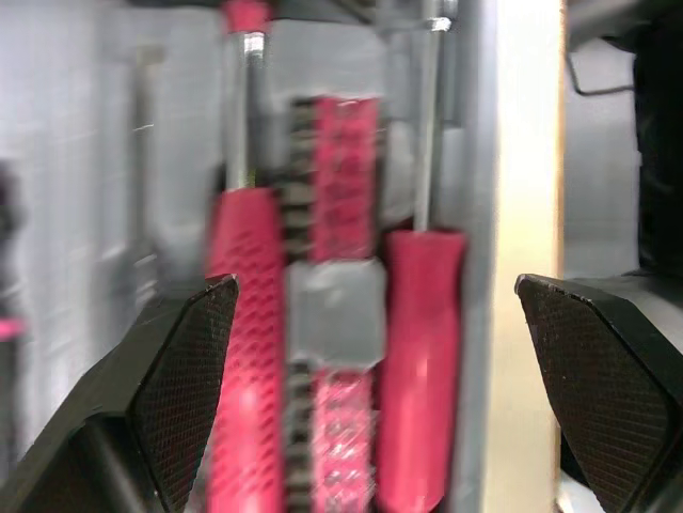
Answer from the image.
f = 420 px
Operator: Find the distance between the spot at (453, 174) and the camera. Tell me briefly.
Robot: Roughly 0.130 metres from the viewpoint.
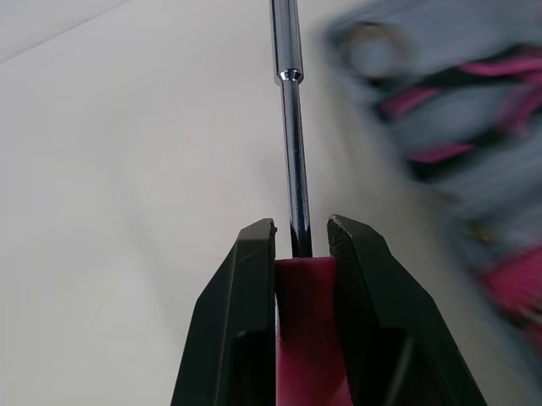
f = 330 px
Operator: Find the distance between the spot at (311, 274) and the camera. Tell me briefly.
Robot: Roughly 0.082 metres from the viewpoint.
